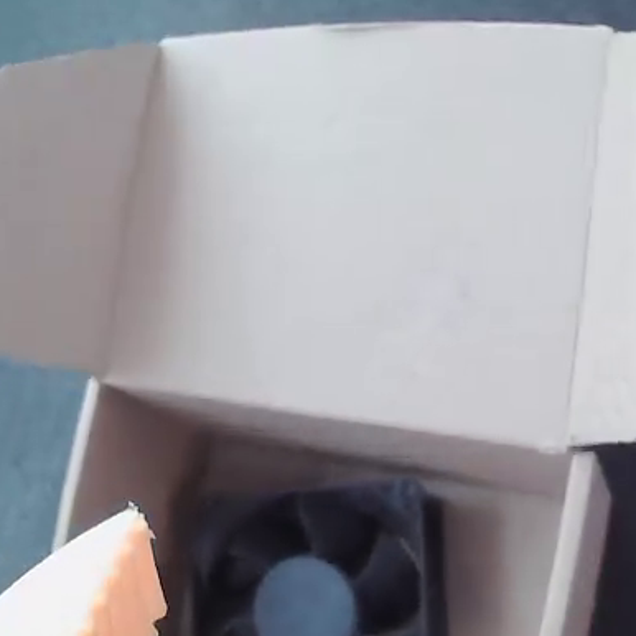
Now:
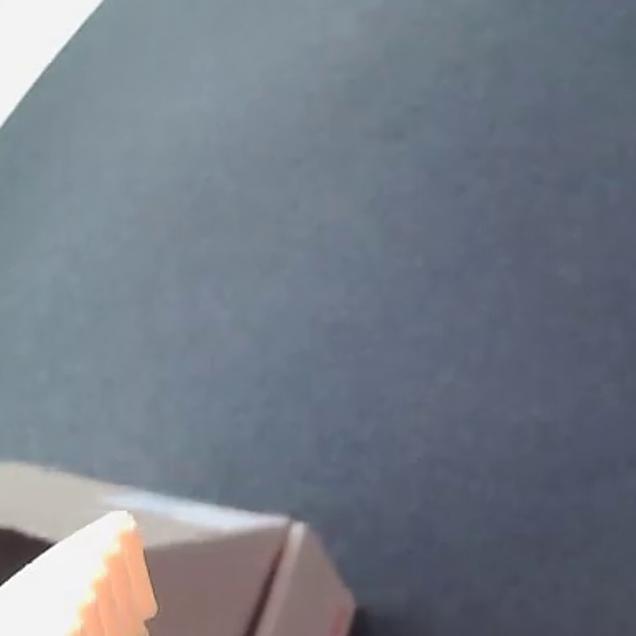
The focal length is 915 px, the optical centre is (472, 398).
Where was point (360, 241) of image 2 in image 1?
[543, 15]
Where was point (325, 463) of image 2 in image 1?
hidden
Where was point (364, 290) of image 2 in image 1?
hidden
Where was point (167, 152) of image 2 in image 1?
out of view
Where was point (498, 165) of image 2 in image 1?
out of view
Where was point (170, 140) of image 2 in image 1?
out of view
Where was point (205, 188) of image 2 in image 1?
out of view
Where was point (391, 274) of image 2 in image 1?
hidden
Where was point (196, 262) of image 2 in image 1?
hidden
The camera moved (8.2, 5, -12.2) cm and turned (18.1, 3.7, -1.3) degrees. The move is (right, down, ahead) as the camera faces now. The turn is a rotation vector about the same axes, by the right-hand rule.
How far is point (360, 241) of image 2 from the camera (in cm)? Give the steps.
In image 1: (543, 15)
Lens distortion: too large to triangulate
Estimated depth ≈ 57.4 cm
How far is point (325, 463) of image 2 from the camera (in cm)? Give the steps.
In image 1: hidden, so can't triangulate
Estimated depth ≈ 48.3 cm
